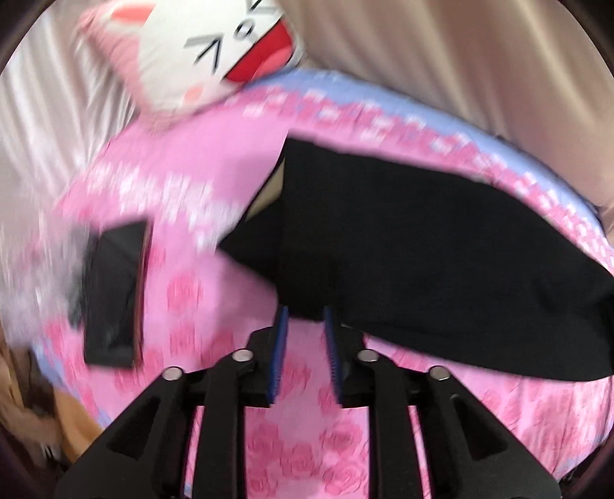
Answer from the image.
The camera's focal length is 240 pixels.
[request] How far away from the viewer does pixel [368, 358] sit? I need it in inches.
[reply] 2.9 in.
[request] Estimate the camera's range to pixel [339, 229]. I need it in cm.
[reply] 16.3 cm.
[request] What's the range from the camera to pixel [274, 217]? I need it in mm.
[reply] 171 mm.
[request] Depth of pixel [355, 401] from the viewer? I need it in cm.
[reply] 6.4 cm.
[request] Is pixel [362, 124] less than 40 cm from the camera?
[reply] Yes.
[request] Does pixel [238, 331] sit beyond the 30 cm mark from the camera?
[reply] No.
